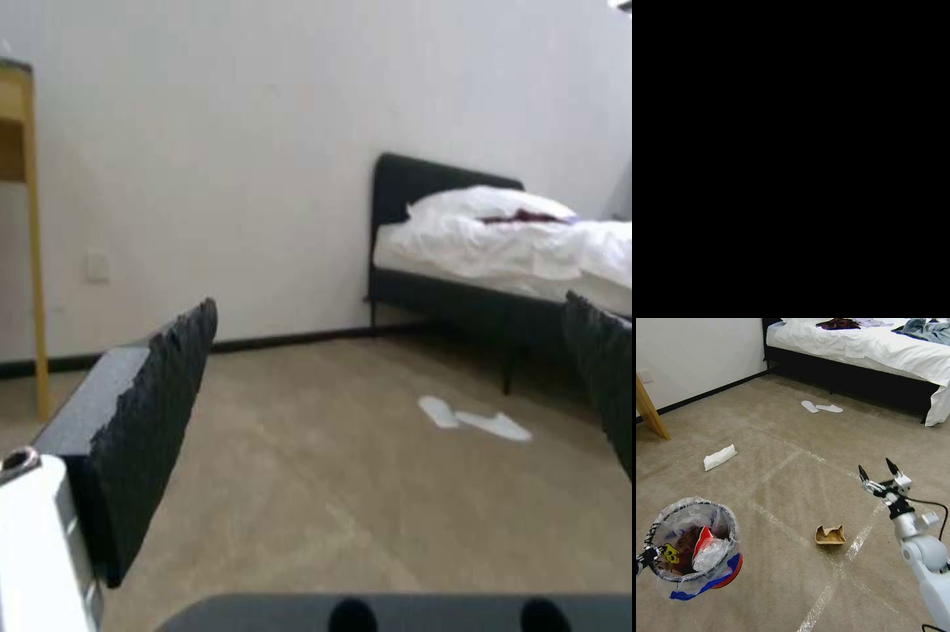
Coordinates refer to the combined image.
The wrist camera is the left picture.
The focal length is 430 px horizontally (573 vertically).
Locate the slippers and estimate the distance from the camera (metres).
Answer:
(474,422), 1.488 metres

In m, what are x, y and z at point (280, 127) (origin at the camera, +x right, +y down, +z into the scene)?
(-0.175, -0.726, 2.235)

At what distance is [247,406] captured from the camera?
5.273ft

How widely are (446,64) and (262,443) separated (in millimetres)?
2246

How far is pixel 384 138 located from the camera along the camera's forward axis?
2531mm

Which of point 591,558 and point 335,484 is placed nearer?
point 591,558

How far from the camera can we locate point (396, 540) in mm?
935

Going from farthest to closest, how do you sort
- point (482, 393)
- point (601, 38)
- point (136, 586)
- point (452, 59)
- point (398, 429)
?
point (601, 38), point (452, 59), point (482, 393), point (398, 429), point (136, 586)

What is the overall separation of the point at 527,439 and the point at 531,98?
2.507m

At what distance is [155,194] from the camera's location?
200.6 centimetres

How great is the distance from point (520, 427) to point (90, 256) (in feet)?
5.891

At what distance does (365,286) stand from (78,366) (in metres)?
1.493

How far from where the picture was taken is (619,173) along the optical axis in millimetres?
3878

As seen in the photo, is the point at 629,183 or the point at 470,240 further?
the point at 629,183

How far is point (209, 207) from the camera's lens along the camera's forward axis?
2.123 metres

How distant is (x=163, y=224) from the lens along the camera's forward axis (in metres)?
2.033

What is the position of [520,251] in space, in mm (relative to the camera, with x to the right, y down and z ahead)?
(837, -200, 1688)

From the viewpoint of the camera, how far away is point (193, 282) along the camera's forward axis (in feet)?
6.939
